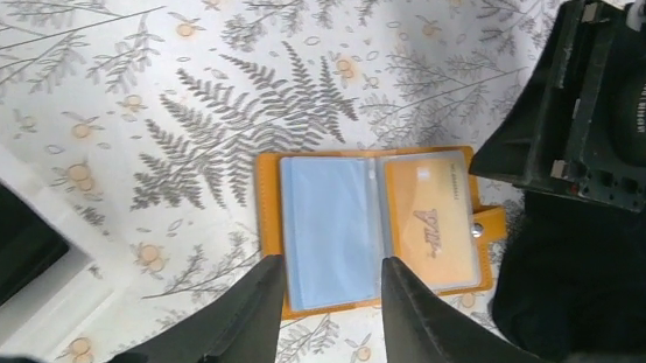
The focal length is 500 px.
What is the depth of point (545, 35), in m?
0.420
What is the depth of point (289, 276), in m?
0.304
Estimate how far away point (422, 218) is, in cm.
33.8
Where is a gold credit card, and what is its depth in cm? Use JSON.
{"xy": [429, 197], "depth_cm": 34.0}
